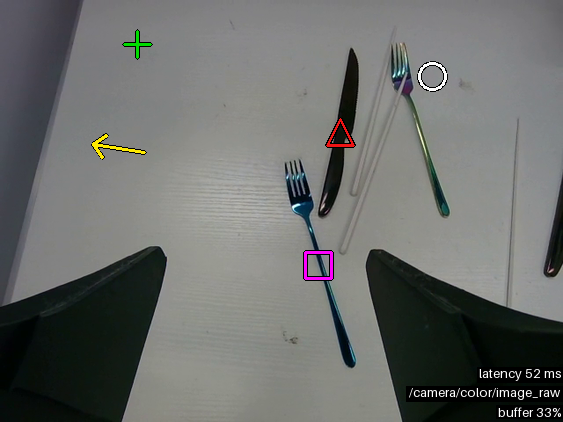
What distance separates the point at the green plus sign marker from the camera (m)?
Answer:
0.415m
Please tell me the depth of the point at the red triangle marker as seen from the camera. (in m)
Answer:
0.386m
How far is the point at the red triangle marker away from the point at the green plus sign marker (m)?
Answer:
0.270m
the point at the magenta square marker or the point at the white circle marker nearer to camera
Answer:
the point at the magenta square marker
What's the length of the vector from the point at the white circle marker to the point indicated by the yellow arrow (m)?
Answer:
0.403m
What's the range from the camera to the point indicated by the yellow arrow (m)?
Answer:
0.383m
